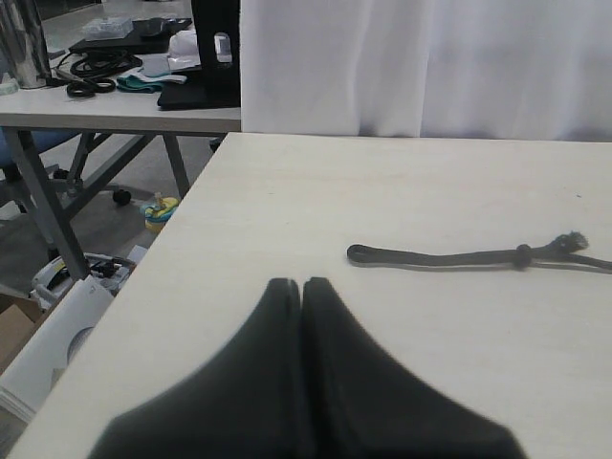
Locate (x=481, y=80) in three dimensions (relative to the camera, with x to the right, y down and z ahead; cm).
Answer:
(24.2, -17.4, 64.7)

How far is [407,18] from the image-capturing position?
598 mm

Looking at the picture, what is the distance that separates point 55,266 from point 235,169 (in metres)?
1.149

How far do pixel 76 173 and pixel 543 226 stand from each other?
42.10 inches

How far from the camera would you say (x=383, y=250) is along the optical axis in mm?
447

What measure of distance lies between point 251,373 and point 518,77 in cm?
66.9

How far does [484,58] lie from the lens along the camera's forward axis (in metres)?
0.631

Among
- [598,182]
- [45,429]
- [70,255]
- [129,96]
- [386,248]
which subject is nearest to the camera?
[45,429]

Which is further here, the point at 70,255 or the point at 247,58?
the point at 70,255

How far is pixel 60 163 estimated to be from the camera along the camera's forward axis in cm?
218.2

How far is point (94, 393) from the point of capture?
323mm

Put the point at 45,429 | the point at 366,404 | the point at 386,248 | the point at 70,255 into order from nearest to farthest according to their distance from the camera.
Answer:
the point at 366,404 < the point at 45,429 < the point at 386,248 < the point at 70,255

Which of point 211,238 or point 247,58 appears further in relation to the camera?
point 247,58

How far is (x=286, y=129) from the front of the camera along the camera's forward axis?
709mm

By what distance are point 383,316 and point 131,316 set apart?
20.4 centimetres

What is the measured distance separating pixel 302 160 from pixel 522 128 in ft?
1.043

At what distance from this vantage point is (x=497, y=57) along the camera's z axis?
24.71 inches

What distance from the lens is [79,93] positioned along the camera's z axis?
2.865 ft

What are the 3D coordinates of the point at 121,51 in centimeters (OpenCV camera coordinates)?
(-42.0, -36.3, 109.4)

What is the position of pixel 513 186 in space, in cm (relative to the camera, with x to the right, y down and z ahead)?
(24.4, -2.5, 55.4)

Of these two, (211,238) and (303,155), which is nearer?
(211,238)

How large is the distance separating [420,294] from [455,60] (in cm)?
37.4

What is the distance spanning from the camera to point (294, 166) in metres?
0.615
